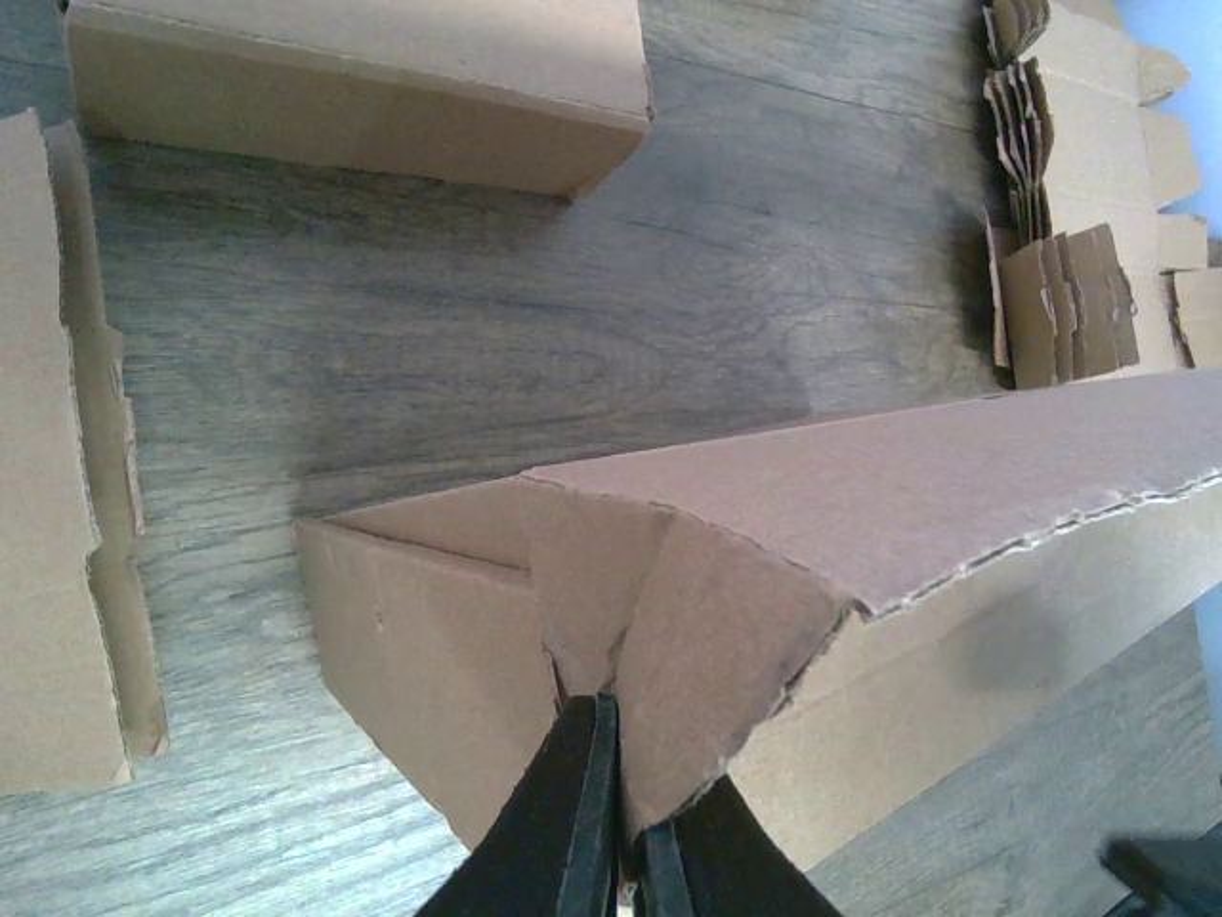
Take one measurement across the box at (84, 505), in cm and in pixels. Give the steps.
Real size ~ 16.5 cm
Opposite edges: (84, 167), (84, 786)
Size in pixels = 786 - 167 = 619 px
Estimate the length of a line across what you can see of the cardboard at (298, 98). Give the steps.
Real size ~ 18.3 cm
Opposite edges: (77, 98), (650, 98)
Size in pixels = 650 - 77 = 573 px
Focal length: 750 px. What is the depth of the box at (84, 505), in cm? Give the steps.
Distance from the camera = focal length * real size / size in pixels = 750 * 16.5 / 619 = 20.0 cm
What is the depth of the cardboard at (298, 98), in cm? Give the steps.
Distance from the camera = focal length * real size / size in pixels = 750 * 18.3 / 573 = 24.0 cm
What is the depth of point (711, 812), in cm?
6.2
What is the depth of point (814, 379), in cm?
40.0
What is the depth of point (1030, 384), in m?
0.47
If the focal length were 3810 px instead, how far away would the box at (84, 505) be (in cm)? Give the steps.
Distance from the camera = focal length * real size / size in pixels = 3810 * 16.5 / 619 = 101.6 cm
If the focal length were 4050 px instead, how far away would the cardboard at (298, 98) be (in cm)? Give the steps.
Distance from the camera = focal length * real size / size in pixels = 4050 * 18.3 / 573 = 129.3 cm
